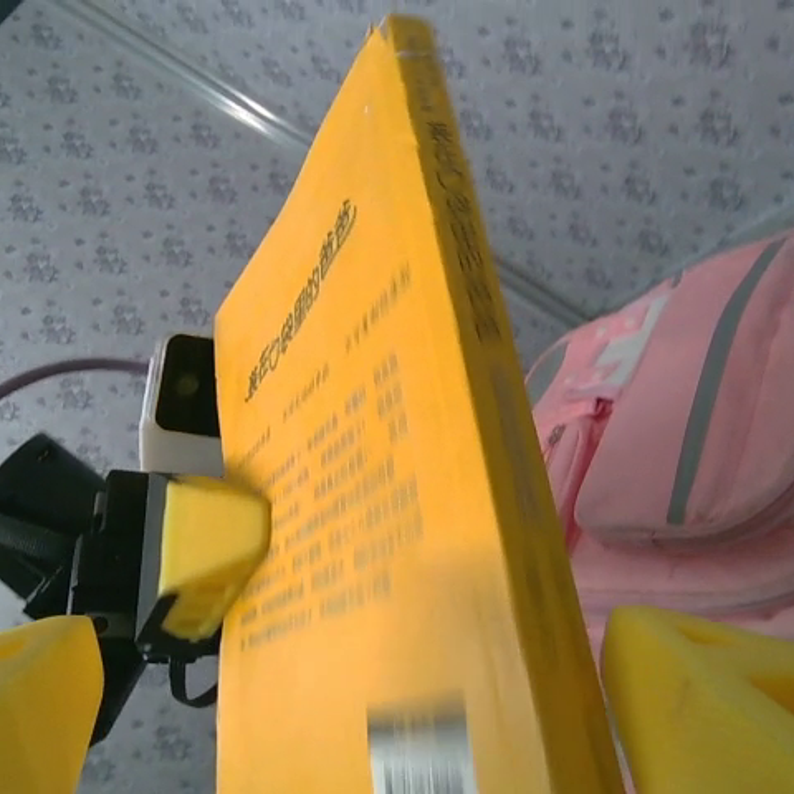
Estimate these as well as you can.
The along-axis distance from the fingertips to the cover at (391, 497) works out to 4.4 cm.
